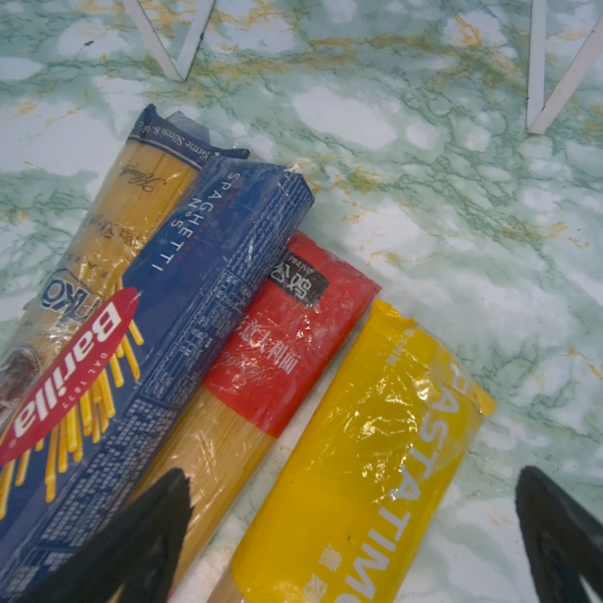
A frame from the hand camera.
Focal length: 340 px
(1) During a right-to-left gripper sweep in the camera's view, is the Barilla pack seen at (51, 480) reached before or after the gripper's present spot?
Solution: after
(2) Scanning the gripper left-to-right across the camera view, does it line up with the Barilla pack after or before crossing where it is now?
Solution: before
